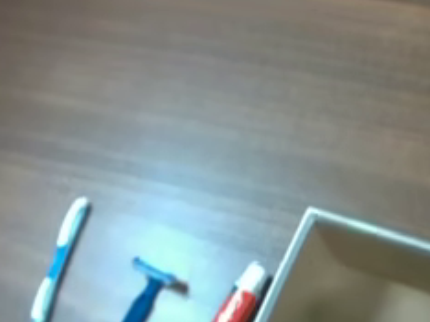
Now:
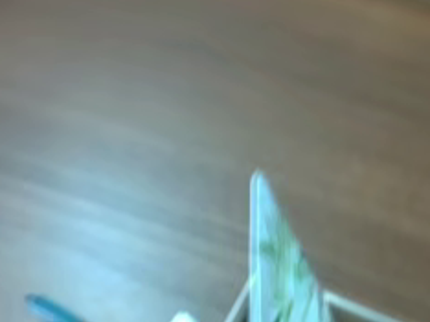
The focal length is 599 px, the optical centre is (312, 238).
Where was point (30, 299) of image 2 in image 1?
[136, 262]
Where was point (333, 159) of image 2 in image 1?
[367, 134]
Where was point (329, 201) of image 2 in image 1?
[366, 168]
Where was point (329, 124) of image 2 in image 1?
[362, 106]
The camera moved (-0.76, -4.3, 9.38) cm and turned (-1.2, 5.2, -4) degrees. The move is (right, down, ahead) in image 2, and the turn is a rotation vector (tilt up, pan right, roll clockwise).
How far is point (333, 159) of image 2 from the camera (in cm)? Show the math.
Match in image 1: (367, 134)
Lens distortion: small
Corrected for the turn = (367, 134) rotated by (1.2, -5.2, 4) degrees = (320, 124)
Disparity in y = 124 − 159 = -35 px
Pixels from centre = 124 − 238 = -114 px
Depth = (focal length × move down − pixels from centre × move ahead) ÷ disparity = (599 × (-4.3) − (-114) × 9.38) ÷ (-35) = (-2575.7 − (-1069.32)) ÷ (-35) = -1506.38 ÷ (-35) = 43.0 cm
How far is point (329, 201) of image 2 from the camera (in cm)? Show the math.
Match in image 1: (366, 168)
Lens distortion: small
Corrected for the turn = (366, 168) rotated by (1.2, -5.2, 4) degrees = (317, 158)
Disparity in y = 158 − 201 = -43 px
Pixels from centre = 158 − 238 = -80 px
Depth = (focal length × move down − pixels from centre × move ahead) ÷ disparity = (599 × (-4.3) − (-80) × 9.38) ÷ (-43) = (-2575.7 − (-750.4)) ÷ (-43) = -1825.3 ÷ (-43) = 42.4 cm
